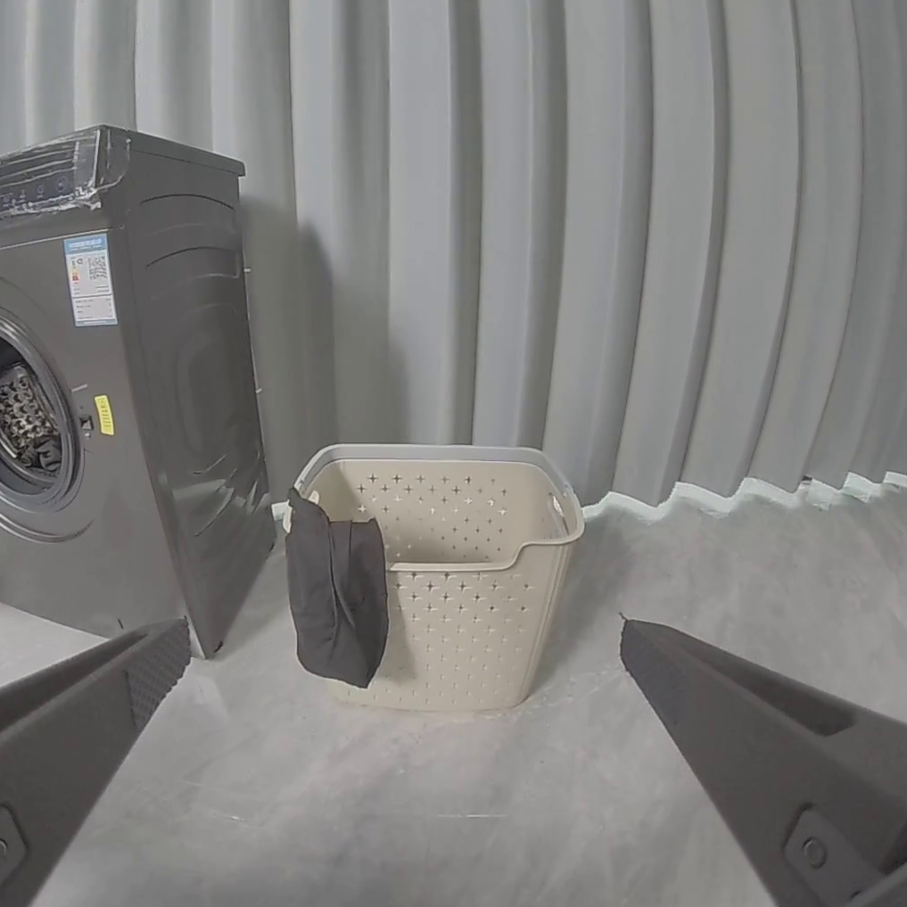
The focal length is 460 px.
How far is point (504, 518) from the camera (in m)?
0.782
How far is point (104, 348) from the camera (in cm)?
52.9
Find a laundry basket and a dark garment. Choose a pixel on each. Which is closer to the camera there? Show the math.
Laundry basket: pixel (480, 523), depth ≈ 78.9 cm
Dark garment: pixel (337, 566), depth ≈ 50.1 cm
Depths: 50.1 < 78.9
Answer: dark garment
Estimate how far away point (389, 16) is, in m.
0.859
